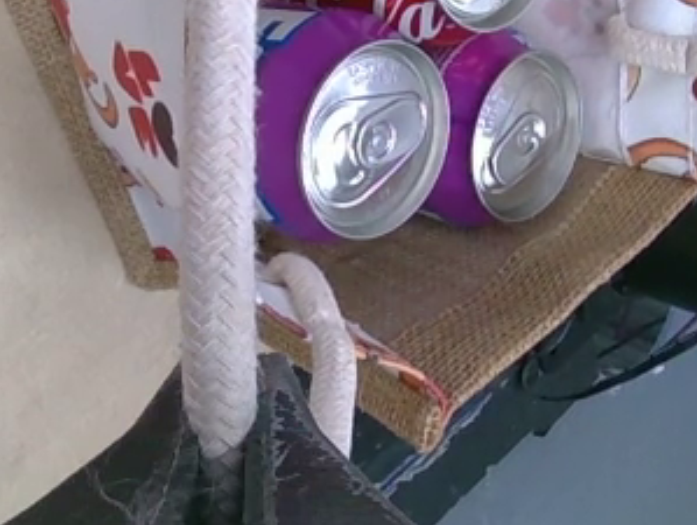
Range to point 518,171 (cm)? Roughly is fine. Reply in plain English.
Relative to the camera, point 518,171 sits at a depth of 29 cm.
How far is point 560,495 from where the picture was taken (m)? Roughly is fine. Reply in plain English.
Point 560,495 has a depth from the camera of 0.60 m.
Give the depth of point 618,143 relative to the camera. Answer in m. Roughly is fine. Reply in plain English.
Point 618,143 appears at a camera distance of 0.30 m.
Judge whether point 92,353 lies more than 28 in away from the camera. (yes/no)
No
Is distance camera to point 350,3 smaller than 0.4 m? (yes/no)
Yes
